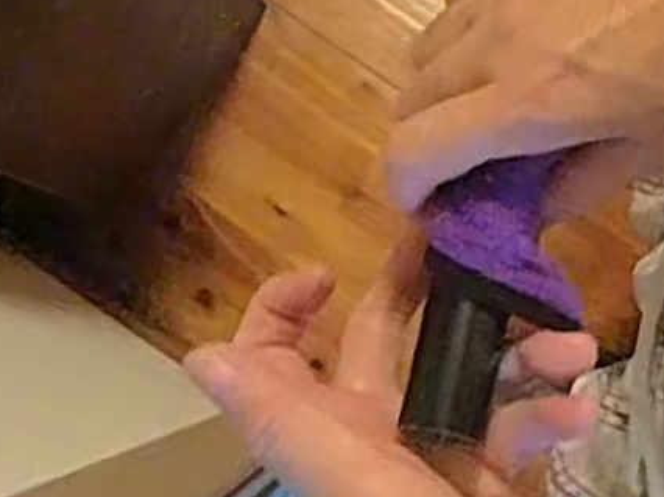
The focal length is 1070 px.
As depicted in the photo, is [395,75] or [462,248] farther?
[395,75]

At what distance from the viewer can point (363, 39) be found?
1411 millimetres

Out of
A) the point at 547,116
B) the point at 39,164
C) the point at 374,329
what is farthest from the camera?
the point at 39,164

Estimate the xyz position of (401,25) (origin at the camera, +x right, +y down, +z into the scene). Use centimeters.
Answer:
(9.2, -29.8, 141.5)

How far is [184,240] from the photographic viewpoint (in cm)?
137.8

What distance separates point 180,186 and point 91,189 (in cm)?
10.5

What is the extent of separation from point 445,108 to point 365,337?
89 mm

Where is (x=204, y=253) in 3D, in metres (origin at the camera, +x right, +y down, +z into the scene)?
(-0.156, 0.003, 1.382)

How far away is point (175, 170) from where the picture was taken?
140.0cm

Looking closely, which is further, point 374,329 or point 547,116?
point 374,329

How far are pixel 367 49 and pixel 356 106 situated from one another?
0.079 m

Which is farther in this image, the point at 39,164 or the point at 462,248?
the point at 39,164

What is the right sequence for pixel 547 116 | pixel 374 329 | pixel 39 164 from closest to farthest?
pixel 547 116
pixel 374 329
pixel 39 164

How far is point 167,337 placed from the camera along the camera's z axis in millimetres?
1348

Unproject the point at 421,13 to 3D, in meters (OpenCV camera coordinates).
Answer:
(0.118, -0.314, 1.406)

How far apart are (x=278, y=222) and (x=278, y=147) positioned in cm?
9.6

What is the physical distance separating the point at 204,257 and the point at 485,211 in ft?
3.481

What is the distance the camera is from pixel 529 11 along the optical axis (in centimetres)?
32.4

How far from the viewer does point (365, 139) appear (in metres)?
1.412

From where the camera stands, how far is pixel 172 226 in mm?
1377

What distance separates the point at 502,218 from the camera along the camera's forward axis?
0.340 m

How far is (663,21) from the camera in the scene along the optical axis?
0.311m

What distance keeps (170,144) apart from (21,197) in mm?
180
